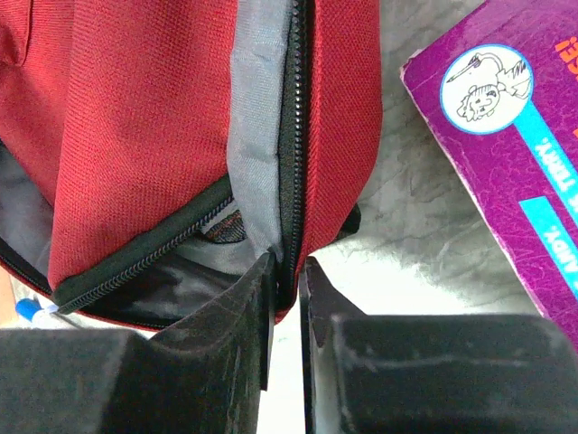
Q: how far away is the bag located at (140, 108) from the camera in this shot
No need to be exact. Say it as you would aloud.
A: Twelve centimetres
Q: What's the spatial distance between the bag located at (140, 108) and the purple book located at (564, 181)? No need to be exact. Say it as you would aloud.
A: Twelve centimetres
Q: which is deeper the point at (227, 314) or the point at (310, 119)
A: The point at (310, 119)
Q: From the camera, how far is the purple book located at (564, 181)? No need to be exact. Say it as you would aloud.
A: Ten centimetres
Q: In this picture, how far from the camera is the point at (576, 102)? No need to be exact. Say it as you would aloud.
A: Nine centimetres
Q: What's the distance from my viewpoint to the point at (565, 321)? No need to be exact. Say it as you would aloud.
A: Ten centimetres
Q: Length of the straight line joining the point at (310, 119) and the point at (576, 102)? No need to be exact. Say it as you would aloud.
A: Seven centimetres
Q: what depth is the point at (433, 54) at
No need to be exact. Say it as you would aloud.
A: Eleven centimetres
